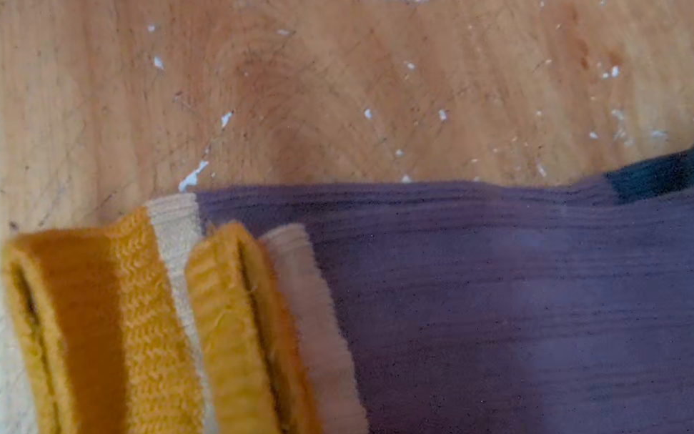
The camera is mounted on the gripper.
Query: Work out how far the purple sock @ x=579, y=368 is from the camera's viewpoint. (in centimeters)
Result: Approx. 13.9 cm.
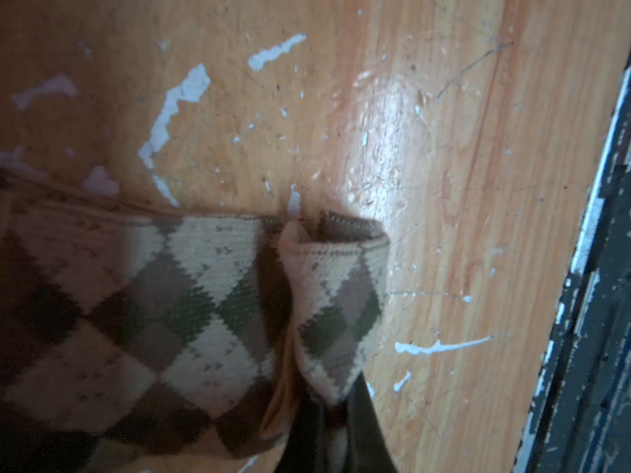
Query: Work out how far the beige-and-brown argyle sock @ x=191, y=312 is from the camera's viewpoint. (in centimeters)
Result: Approx. 8.2 cm.
